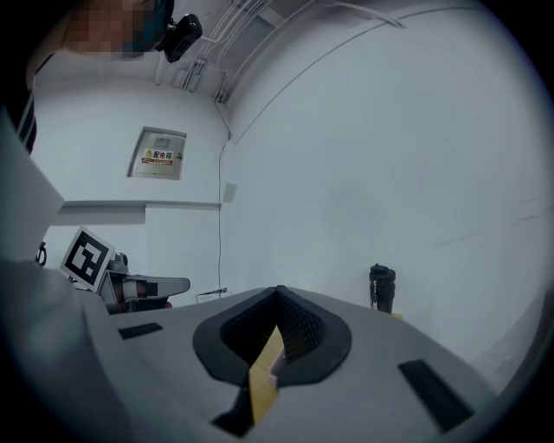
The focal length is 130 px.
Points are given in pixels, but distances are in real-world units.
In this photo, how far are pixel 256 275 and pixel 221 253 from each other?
0.42 meters

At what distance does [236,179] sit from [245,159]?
20.4 centimetres

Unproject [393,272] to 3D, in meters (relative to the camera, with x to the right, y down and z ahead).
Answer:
(0.356, 0.157, 0.310)

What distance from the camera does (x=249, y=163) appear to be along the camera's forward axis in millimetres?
979

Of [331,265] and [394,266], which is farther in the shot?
[331,265]

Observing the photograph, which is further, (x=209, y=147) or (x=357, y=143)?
(x=209, y=147)

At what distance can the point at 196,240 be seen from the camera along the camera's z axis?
98.6cm

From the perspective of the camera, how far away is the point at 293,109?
2.132 ft

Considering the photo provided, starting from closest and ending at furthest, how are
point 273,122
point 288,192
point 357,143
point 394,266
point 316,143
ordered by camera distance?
point 394,266 → point 357,143 → point 316,143 → point 288,192 → point 273,122

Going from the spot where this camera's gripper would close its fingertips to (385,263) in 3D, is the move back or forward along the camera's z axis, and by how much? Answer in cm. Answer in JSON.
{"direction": "forward", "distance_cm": 25.7}

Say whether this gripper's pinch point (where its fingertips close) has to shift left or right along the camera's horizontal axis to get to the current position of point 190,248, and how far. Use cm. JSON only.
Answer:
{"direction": "left", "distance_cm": 71.1}

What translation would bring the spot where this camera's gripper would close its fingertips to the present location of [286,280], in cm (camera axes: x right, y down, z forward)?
(5.7, 27.5, 58.3)

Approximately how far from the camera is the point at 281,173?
724mm

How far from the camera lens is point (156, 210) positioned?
0.81m

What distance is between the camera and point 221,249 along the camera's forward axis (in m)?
1.11

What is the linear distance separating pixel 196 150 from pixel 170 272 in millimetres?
1120

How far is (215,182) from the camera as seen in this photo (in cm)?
113.3

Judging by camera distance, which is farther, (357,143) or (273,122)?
(273,122)

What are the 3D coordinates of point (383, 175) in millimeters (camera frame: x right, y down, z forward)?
(368, -163, 367)

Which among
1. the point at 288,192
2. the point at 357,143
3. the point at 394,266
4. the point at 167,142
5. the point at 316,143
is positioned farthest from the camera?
the point at 167,142

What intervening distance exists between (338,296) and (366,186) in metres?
0.45

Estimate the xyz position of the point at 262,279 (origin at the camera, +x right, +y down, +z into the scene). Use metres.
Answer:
(-0.104, 0.390, 0.846)

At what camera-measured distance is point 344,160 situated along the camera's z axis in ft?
1.54

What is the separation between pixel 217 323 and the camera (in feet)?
0.18

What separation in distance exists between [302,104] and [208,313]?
937 mm

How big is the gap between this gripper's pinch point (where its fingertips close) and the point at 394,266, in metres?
0.47

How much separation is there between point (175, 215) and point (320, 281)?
1132 millimetres
